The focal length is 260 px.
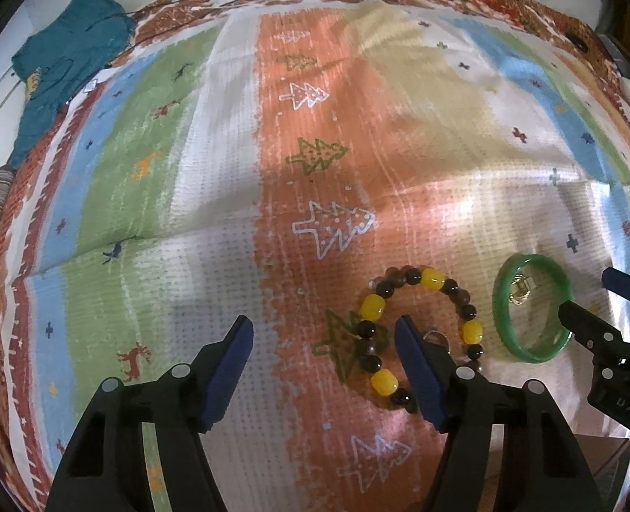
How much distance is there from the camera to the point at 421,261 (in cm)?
14.3

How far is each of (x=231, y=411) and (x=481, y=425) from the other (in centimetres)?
11.7

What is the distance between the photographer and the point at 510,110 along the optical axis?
0.178 m

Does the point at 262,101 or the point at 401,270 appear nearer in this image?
the point at 401,270

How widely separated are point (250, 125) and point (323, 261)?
0.420 feet

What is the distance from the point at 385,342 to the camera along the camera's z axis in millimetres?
130

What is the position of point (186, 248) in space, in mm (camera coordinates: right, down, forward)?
(-74, -4, 138)

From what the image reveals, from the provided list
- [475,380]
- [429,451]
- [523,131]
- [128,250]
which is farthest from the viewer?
[523,131]

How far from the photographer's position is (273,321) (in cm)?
13.4

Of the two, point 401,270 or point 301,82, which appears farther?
point 301,82

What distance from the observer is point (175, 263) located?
13.8cm

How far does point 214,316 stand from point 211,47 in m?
0.341

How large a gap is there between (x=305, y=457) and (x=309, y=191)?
15.0cm

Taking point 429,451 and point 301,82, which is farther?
point 301,82

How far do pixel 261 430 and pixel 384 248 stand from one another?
118 millimetres

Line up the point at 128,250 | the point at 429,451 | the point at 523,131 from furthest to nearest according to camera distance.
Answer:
1. the point at 523,131
2. the point at 128,250
3. the point at 429,451

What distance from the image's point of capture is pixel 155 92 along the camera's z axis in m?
0.226

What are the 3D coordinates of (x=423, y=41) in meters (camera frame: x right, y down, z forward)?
(0.133, -0.270, 0.226)

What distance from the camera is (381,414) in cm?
11.5

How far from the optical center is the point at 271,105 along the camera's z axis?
7.55 inches

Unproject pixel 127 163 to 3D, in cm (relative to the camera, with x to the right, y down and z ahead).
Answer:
(-17.4, -8.5, 18.6)

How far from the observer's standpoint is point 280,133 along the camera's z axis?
181mm

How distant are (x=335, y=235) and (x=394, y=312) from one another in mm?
53
